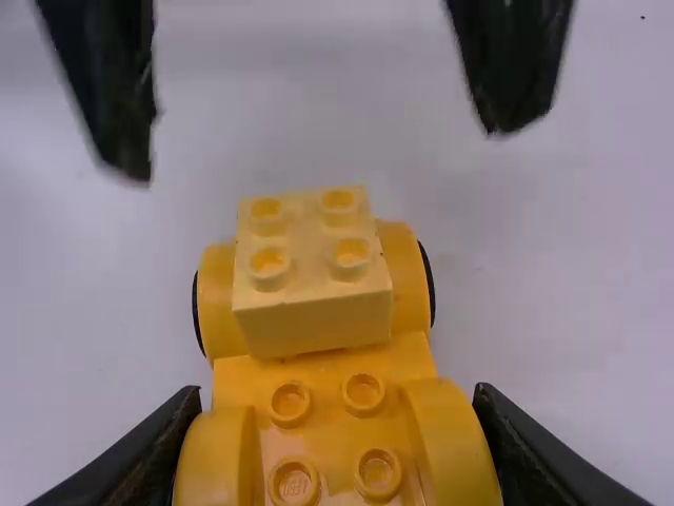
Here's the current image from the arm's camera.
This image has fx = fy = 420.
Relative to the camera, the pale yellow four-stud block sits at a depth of 85 millimeters.
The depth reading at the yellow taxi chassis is 93 millimeters.
